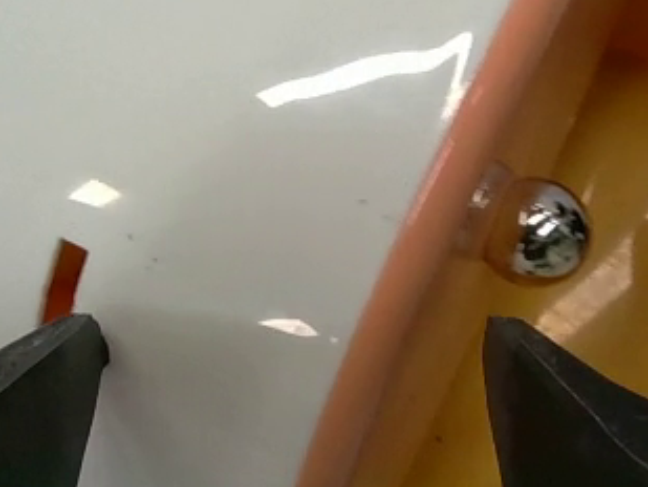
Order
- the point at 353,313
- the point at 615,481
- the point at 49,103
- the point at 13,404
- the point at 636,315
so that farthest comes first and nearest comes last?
1. the point at 636,315
2. the point at 49,103
3. the point at 353,313
4. the point at 13,404
5. the point at 615,481

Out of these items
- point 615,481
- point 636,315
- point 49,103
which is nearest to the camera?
point 615,481

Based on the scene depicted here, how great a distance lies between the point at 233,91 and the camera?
0.144 m

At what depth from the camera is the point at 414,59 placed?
13.7 centimetres

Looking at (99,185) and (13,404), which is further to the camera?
(99,185)

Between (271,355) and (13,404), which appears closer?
(13,404)

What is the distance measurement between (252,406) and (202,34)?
0.067m

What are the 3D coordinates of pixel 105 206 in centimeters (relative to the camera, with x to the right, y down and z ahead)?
(-4.0, -0.7, 14.9)

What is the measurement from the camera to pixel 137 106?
0.149 meters

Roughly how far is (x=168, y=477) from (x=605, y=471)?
0.094 metres

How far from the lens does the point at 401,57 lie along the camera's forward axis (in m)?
0.138

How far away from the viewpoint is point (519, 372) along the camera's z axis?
0.403ft

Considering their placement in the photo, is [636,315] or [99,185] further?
[636,315]

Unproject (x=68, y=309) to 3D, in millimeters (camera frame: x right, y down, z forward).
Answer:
(-48, 12, 155)

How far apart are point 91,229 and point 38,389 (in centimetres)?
4.0

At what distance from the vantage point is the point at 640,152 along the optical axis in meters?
0.262

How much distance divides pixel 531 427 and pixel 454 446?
0.157 meters

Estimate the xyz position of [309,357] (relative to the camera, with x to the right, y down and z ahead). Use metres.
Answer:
(-0.002, 0.019, 0.135)

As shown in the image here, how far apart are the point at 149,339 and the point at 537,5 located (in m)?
0.089

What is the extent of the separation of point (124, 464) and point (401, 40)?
97 mm

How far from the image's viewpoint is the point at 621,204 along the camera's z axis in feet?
0.851

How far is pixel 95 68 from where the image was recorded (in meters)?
0.153

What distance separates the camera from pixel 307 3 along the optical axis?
145 millimetres
